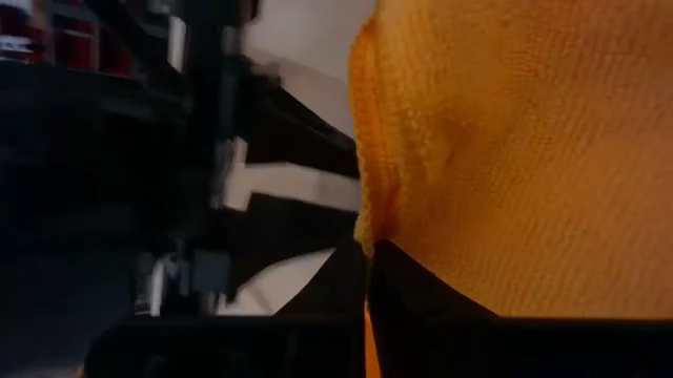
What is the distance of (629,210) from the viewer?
96 millimetres

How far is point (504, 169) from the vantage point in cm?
11.8

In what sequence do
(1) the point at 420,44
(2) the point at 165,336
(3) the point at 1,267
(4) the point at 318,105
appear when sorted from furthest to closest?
1. (4) the point at 318,105
2. (1) the point at 420,44
3. (3) the point at 1,267
4. (2) the point at 165,336

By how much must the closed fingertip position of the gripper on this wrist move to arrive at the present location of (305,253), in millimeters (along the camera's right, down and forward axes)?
(-26, 9, 48)

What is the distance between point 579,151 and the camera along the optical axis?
0.342 feet

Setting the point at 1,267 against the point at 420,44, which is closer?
the point at 1,267

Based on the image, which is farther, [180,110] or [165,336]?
[180,110]

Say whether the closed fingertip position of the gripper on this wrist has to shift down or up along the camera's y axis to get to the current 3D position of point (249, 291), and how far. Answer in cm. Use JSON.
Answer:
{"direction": "down", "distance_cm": 6.3}

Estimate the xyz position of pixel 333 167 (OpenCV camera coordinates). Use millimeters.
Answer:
(-2, -10, 143)

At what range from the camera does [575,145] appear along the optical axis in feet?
0.343

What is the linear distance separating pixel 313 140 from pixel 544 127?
0.265 feet

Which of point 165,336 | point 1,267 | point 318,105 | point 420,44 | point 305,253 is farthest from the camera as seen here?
point 318,105

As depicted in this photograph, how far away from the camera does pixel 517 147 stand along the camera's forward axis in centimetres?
11.5

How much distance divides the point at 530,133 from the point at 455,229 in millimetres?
42

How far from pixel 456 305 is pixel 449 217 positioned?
2.80 inches

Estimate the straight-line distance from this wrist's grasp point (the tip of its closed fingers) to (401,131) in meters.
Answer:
0.040

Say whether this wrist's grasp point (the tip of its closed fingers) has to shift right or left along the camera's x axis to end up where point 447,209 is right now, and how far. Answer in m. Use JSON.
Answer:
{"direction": "right", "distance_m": 0.031}

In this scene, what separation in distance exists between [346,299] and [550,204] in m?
0.084

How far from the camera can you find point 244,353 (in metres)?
0.036

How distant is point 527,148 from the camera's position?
0.113 metres

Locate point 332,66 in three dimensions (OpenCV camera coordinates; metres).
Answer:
(-0.004, -0.070, 0.190)

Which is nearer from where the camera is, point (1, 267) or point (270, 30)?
point (1, 267)

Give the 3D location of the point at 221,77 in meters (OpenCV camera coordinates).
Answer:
(-0.041, -0.040, 0.118)

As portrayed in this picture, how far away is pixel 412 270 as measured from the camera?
0.077 metres

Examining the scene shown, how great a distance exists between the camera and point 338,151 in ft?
0.462

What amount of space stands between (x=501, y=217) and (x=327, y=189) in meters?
0.102

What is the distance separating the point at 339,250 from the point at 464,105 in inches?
2.63
